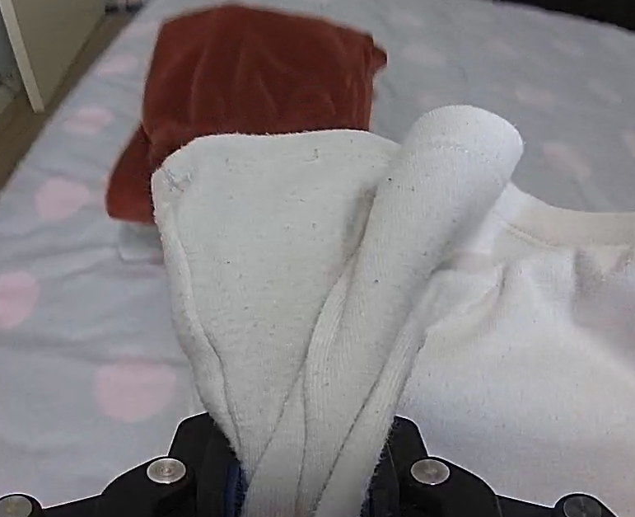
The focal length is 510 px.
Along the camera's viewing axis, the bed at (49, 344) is forty centimetres out.
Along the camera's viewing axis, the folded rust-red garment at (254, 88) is forty-two centimetres out.
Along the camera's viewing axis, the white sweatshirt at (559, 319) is sixteen centimetres out.
